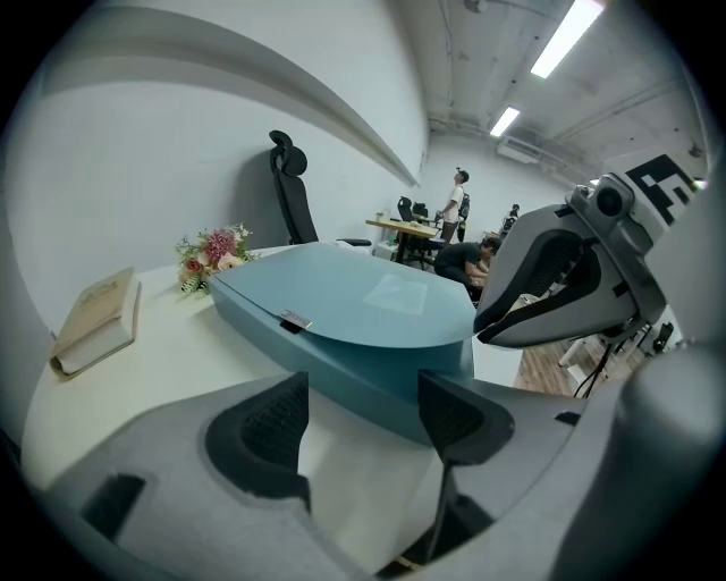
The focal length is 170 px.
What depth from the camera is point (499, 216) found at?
364.9cm

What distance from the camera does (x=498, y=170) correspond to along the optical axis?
3240mm

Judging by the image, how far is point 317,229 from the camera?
123.6cm

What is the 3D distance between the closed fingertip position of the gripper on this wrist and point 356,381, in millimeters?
17

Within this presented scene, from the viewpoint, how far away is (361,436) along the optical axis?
0.118 m

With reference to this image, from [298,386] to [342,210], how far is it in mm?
1582

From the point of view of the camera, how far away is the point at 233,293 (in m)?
0.172

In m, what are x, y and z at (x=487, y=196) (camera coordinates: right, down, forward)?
(3.366, -2.433, 3.630)

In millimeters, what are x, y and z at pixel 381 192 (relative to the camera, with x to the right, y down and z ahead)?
(289, -1352, 2219)

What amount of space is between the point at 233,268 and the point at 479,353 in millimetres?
381

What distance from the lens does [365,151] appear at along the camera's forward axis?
4.730 feet

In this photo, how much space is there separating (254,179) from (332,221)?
804 mm

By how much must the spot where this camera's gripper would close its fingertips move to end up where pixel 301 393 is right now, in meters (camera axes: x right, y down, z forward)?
(-0.038, -0.001, -0.036)

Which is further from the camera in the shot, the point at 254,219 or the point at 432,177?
the point at 432,177

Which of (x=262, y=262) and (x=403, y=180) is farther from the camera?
(x=403, y=180)

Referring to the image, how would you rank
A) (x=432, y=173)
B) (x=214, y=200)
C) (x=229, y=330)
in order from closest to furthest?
(x=229, y=330) < (x=214, y=200) < (x=432, y=173)

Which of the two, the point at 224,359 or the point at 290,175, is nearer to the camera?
the point at 224,359

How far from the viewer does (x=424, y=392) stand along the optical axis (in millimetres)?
79

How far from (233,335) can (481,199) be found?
17.957ft

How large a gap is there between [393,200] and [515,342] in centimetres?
328.6

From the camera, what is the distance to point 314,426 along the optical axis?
0.396 ft

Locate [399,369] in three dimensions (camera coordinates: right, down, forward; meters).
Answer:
(0.026, 0.055, 0.106)

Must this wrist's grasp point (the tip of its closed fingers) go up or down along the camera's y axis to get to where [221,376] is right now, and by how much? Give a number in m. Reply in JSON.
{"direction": "down", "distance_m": 0.041}

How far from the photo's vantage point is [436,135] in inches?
139.42

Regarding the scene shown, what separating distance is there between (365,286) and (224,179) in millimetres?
785

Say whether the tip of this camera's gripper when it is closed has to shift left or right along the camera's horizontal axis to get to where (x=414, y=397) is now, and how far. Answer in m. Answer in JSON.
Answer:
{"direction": "right", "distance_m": 0.028}

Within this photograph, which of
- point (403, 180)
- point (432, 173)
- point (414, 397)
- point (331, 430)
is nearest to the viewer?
point (414, 397)
